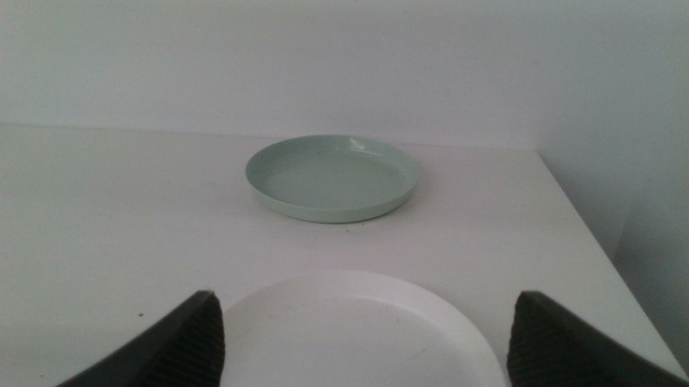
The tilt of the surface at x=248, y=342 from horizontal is 2°.
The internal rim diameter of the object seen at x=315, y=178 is 7 in.
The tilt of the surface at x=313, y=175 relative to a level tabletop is 0°.
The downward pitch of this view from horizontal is 29°.
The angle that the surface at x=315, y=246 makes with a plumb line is 90°.
